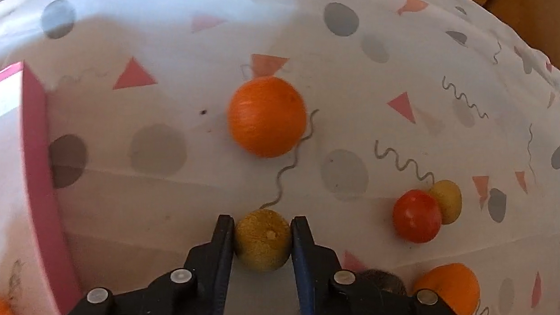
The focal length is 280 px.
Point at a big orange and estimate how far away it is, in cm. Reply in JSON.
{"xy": [266, 117], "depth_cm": 12.1}
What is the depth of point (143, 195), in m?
0.126
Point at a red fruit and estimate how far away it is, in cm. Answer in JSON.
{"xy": [416, 216], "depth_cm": 12.9}
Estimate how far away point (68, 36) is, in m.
0.153
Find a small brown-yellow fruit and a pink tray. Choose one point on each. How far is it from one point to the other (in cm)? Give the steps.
Small brown-yellow fruit: at (263, 243), depth ≈ 10.2 cm
Pink tray: at (38, 144), depth ≈ 10.8 cm
Gap in the image plane ≈ 12.1 cm
Depth gap = 10.8 − 10.2 = 0.6 cm
Total distance = √(gap in the image plane² + depth gap²) = √(12.1² + 0.6²) = 12.1 cm
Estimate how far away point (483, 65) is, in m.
0.212
